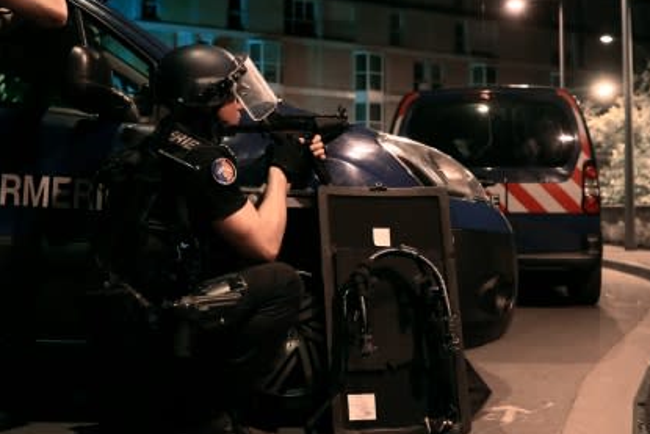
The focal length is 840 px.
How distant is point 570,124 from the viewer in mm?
8003

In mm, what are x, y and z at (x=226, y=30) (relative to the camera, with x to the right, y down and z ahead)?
(-5669, -10705, 47579)

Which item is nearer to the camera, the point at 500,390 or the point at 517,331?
the point at 500,390

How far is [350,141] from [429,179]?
0.43m

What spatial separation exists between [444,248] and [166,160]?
128cm

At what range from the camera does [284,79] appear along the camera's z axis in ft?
161

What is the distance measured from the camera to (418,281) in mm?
3549

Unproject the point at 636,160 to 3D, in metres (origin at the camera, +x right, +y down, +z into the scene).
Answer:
(11.96, -2.22, 33.21)

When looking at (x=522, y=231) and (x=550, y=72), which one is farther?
(x=550, y=72)

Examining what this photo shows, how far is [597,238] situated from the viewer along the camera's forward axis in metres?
7.80

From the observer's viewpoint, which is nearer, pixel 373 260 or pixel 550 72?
pixel 373 260

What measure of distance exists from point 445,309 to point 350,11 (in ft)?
166

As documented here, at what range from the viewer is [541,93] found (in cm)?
805

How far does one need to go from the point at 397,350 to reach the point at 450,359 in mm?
220

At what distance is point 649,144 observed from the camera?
34.0 m

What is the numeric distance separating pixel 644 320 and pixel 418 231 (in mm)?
4113

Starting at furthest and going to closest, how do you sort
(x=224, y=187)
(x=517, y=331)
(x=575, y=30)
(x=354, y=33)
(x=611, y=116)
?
1. (x=575, y=30)
2. (x=354, y=33)
3. (x=611, y=116)
4. (x=517, y=331)
5. (x=224, y=187)

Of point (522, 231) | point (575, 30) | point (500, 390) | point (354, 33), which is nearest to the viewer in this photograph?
point (500, 390)

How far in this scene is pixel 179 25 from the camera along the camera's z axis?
46.3 m

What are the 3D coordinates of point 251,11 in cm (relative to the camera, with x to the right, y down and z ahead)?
(-434, -1208, 4879)

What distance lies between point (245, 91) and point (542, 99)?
525 centimetres

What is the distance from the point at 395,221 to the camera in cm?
361

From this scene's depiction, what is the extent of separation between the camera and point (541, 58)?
60273mm
